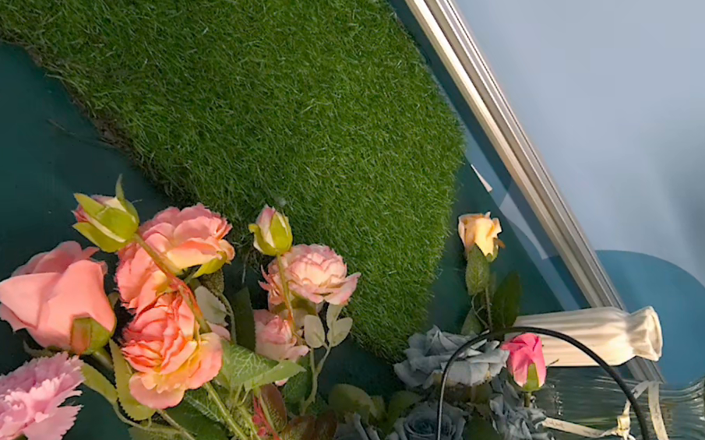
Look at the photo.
Give the depth of the surface at <347, 196> relative to the camera. [cm] Format: JSON -> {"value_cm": 46.7}
distance from camera to the surface at <360, 251> in cm? Format: JSON -> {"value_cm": 46.7}
What depth would a depth sensor at the camera report for the surface at <363, 223> in cm? Format: JSON -> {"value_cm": 47.5}
Has the surface at <79, 436> got more than 20 cm of space between it and the camera? Format: JSON -> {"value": true}
How far into the scene is the surface at <387, 387>, counting from the camera in cm? Format: JSON -> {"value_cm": 47.3}
I need to know: is the surface at <589, 35> nearer the camera than the surface at <664, 318> is? Format: JSON -> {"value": true}
Kindly provide the distance between the surface at <79, 436> and the surface at <347, 196>. [cm] Format: JSON -> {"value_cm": 26.5}
